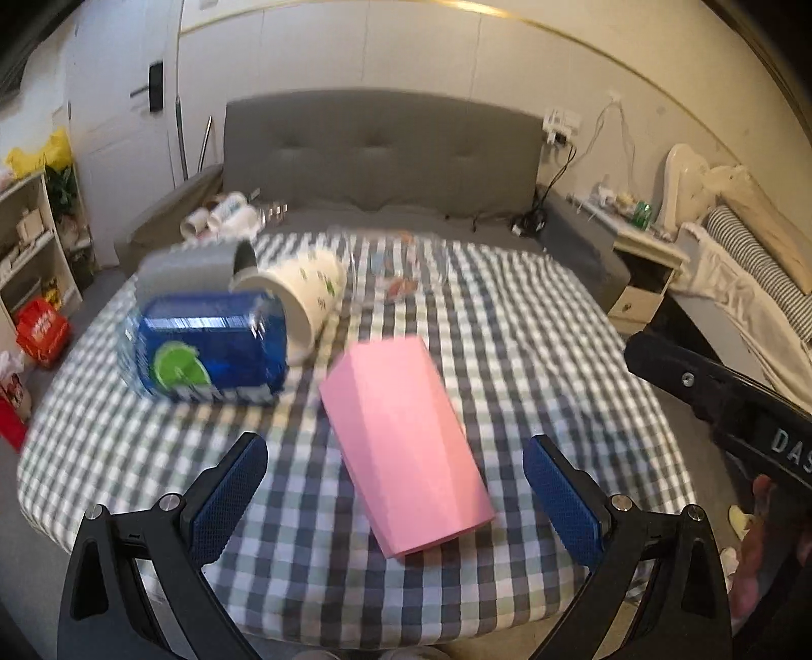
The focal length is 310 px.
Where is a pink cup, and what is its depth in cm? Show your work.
Pixel: (406, 447)
Edges: (345, 464), (457, 418)
Size in pixels = √((457 − 345)² + (464 − 418)²) = 121 px
True size ≈ 5.4 cm
Depth = focal length × true size ÷ size in pixels = 310 × 5.4 ÷ 121 = 13.8 cm
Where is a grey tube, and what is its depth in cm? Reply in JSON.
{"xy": [188, 269], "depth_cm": 19.6}
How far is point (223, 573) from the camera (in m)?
0.112
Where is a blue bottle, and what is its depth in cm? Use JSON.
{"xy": [202, 351], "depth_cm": 15.1}
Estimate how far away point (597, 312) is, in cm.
31.3
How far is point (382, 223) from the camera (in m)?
0.921
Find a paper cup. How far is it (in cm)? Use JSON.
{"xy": [299, 300], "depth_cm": 18.5}
